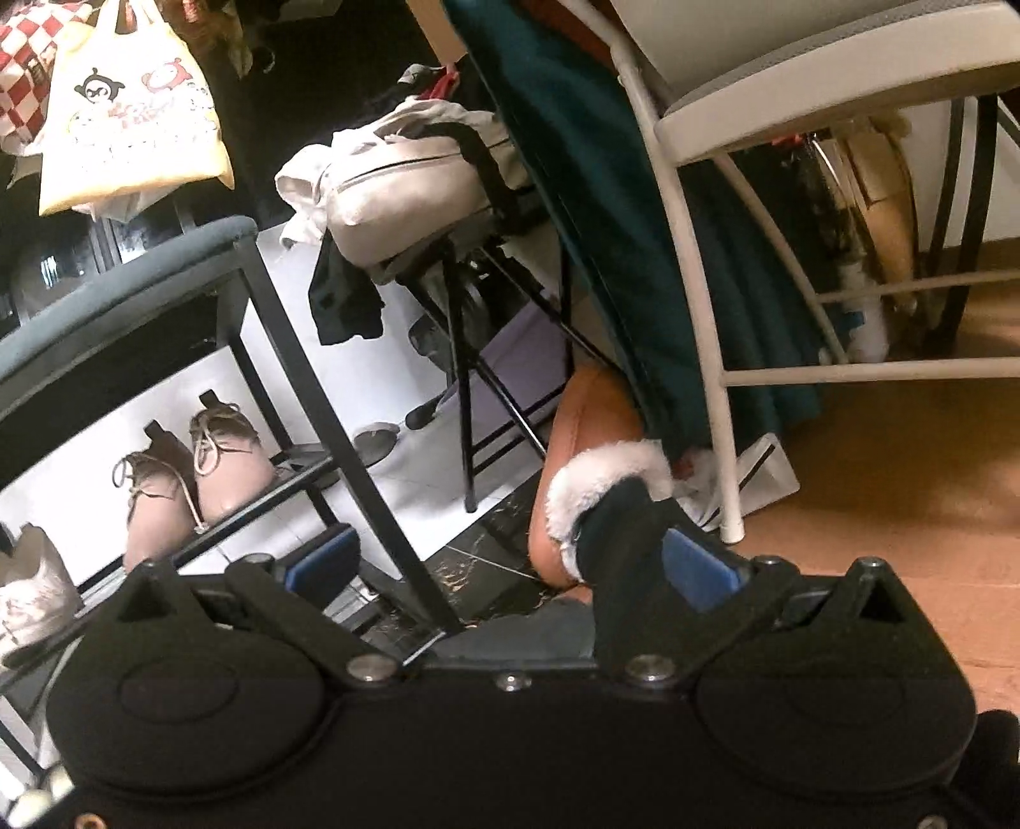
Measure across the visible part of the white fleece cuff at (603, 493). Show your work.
Actual span ≈ 14.2 cm
Edge pixels: (554, 540), (658, 442)
Span in pixels = √((658 - 554)² + (540 - 442)²) = 143 px
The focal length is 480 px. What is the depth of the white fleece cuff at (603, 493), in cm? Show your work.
Depth = focal length × actual span / span in pixels = 480 × 14.2 / 143 = 47.7 cm
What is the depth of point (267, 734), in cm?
3.9
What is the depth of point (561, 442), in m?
0.498
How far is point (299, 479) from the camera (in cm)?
35.7
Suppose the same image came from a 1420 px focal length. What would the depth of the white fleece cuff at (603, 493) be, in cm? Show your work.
Depth = focal length × actual span / span in pixels = 1420 × 14.2 / 143 = 141.0 cm
